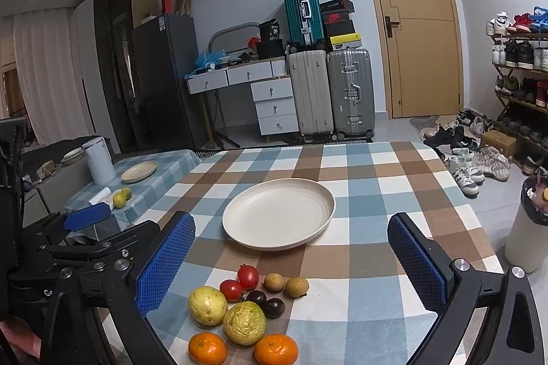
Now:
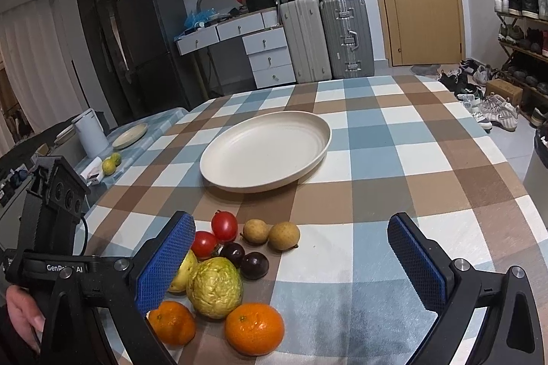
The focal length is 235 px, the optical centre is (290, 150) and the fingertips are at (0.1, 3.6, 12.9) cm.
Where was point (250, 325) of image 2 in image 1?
[276, 348]
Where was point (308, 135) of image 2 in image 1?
[315, 203]
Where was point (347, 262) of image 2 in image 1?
[344, 306]
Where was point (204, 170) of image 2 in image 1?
[226, 227]
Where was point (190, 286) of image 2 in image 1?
[229, 322]
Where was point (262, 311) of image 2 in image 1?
[283, 339]
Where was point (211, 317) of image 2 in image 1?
[242, 345]
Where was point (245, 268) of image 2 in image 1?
[267, 309]
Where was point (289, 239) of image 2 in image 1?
[301, 289]
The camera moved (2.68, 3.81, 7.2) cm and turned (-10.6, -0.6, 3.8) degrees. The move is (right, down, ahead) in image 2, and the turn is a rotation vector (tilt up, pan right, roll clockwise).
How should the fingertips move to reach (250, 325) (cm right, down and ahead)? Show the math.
Same point in image 1: (276, 348)
Lens distortion: too large to triangulate
Depth by eye: about 12.3 cm
Right of the camera: about -2.7 cm
Down from the camera: about 11.8 cm
Offset = (right, down, depth) - fingertips = (-2.7, 11.8, 12.3) - (0.1, 3.6, 12.9) = (-2.8, 8.2, -0.6) cm
Between the fingers? no
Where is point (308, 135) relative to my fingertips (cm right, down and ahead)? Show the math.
Same point in image 1: (315, 203)
Lens distortion: small
With the camera's turn undone = (315, 203) rotated by (10.6, 0.6, -3.8) degrees = (319, 157)
Disparity in y = 157 - 135 = 22 px
Pixels from centre = 157 - 150 = 7 px
Depth = (focal length * move down - pixels from centre * move ahead) / disparity = (235 * 3.81 - 7 * 7.2) / 22 = (895.35 - 50.4) / 22 = 844.95 / 22 = 38.4 cm
Right of the camera = (x - centre x) * depth / focal length = (308 - 290) * 38.4 / 235 = 2.9 cm
Down from the camera = (y - centre y) * depth / focal length = (135 - 150) * 38.4 / 235 = -2.5 cm
Offset = (right, down, depth) - fingertips = (2.9, -2.5, 38.4) - (0.1, 3.6, 12.9) = (2.8, -6.1, 25.5) cm
Between the fingers? no
